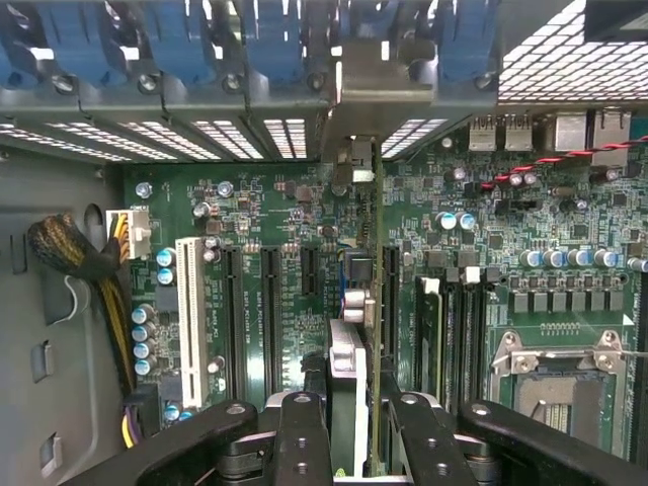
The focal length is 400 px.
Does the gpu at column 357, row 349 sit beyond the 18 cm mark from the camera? No.
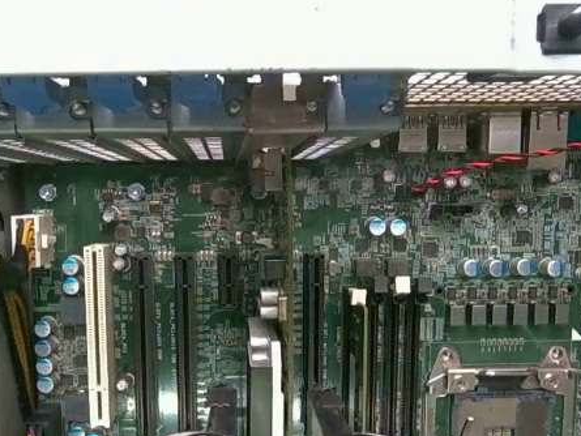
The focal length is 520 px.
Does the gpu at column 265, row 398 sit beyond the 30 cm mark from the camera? No.
